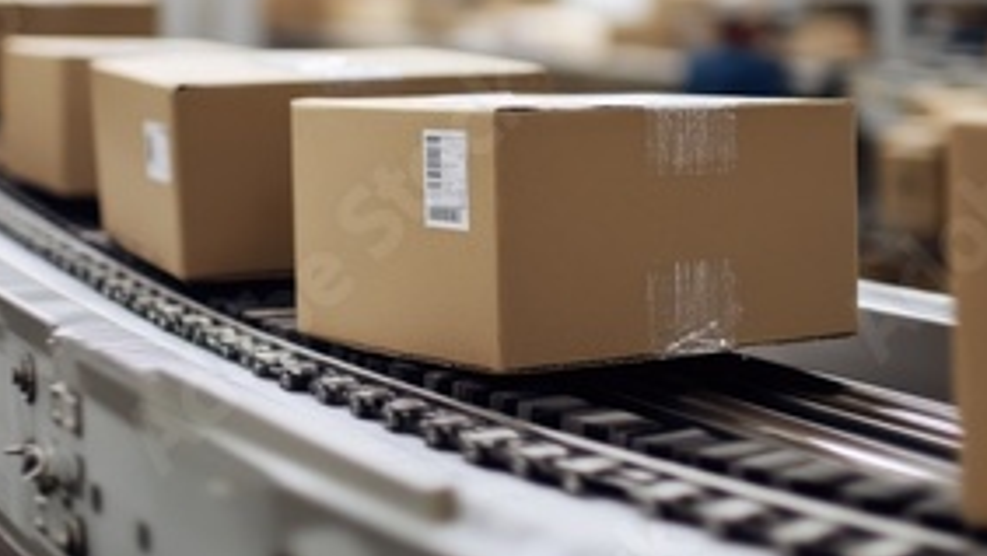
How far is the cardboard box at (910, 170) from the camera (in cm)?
579.3
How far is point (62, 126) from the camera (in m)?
2.607
